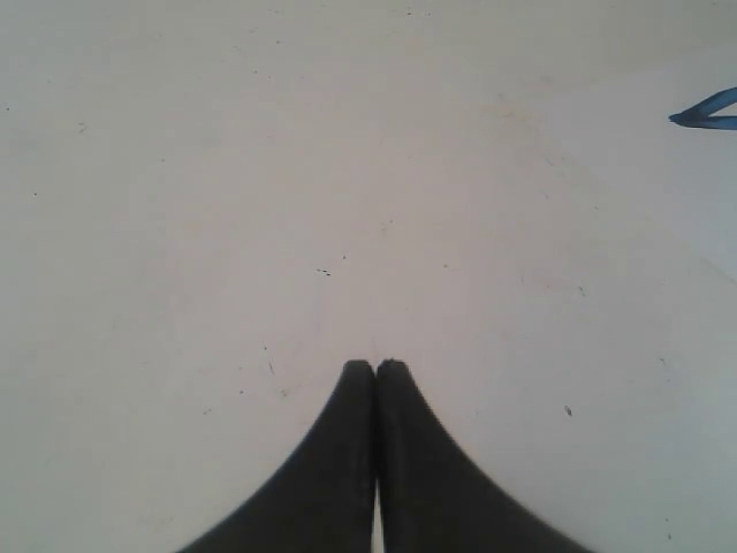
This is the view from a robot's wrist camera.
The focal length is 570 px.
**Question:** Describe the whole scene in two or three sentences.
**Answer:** A pale, mostly empty surface marked with small dark specks fills the view. Two dark gripper fingers reach in from the bottom edge, close together. Part of a blue object shows at the right edge, near the top.

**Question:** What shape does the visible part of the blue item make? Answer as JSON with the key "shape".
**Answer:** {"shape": "V-shaped"}

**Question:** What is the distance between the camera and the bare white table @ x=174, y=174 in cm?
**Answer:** The bare white table @ x=174, y=174 is at a depth of 38.6 cm.

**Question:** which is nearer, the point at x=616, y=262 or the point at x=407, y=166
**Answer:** Between the point at x=616, y=262 and the point at x=407, y=166, the lens is nearest to the point at x=616, y=262.

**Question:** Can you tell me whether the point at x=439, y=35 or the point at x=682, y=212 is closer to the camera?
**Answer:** In the comparison between the point at x=439, y=35 and the point at x=682, y=212, the closer to the camera is the point at x=682, y=212.

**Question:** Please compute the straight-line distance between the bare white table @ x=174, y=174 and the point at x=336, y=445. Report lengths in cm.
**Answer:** distance from the bare white table @ x=174, y=174 to the point at x=336, y=445 is roughly 33.8 cm

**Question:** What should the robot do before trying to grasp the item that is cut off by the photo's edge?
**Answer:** Move right to see all of it.

